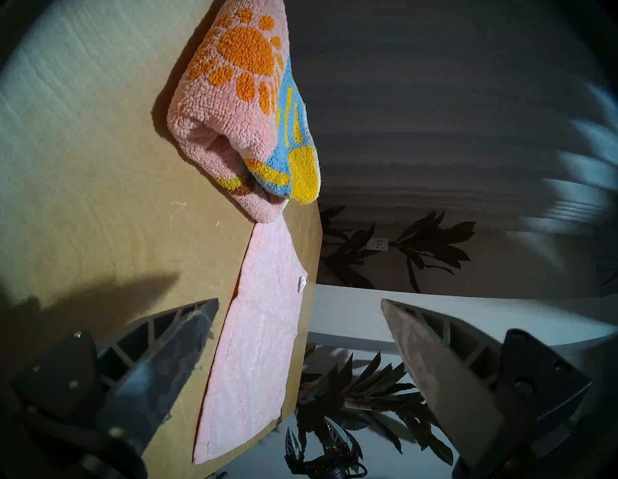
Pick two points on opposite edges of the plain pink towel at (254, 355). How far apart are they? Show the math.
Physical span ≈ 33.0 cm
Edge pixels: (231, 450), (287, 227)
Span in pixels = √((287 − 231)² + (450 − 227)²) = 230 px
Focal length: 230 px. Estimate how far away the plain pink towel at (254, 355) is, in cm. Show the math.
Distance from the camera = focal length × physical span ÷ span in pixels = 230 × 33.0 ÷ 230 = 33.0 cm
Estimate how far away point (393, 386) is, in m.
1.091
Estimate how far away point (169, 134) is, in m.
0.153
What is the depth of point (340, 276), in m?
1.406
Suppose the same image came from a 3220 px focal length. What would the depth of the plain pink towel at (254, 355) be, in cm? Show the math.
Distance from the camera = focal length × physical span ÷ span in pixels = 3220 × 33.0 ÷ 230 = 462.0 cm
